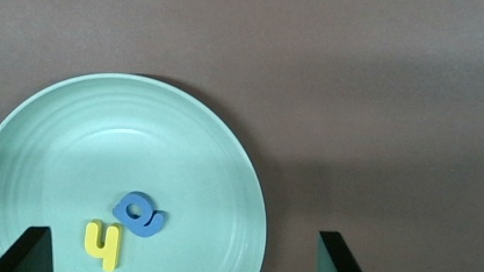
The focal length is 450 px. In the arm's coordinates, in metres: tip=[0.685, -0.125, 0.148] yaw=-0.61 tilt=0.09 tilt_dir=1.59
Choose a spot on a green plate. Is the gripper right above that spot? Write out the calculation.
Green plate: pixel (95, 138)
Spot straight below the gripper: (209, 170)
Offset right in the picture ≈ -0.080 m
Offset up in the picture ≈ 0.022 m
Picture right, in the arm's axes = (cos(yaw), sin(yaw)) = (cos(-0.61), sin(-0.61)) = (0.820, -0.573)
Picture up, in the arm's axes = (-sin(yaw), cos(yaw)) = (0.573, 0.820)
Move = offset right · picture right + offset up · picture up = -0.080 · (0.820, -0.573) + 0.022 · (0.573, 0.820) = (-0.053, 0.064) m
New position = tip + move = (0.685, -0.125) + (-0.053, 0.064) = (0.632, -0.061) m
Distance to move = √((-0.053)² + 0.064²) = 0.083 m
Lined up (within 0.02 m)? 0.083 ≥ 0.02, so no
